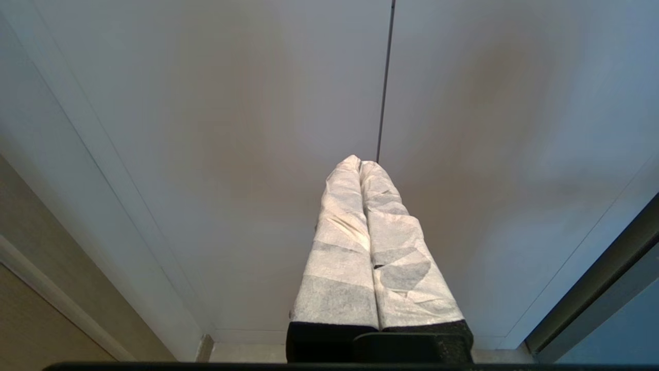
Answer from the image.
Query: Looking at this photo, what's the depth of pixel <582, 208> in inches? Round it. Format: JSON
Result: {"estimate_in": 26}
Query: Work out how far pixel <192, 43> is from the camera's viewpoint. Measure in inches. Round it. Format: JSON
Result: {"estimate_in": 17}
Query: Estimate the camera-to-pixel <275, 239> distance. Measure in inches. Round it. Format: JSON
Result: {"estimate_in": 28}
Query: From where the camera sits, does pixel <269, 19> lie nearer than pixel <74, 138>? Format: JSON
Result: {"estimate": true}
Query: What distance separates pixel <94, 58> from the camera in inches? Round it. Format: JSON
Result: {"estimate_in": 18}
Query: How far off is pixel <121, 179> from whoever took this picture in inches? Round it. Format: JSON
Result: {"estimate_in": 24}
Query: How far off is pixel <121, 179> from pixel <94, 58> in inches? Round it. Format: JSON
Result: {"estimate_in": 9}
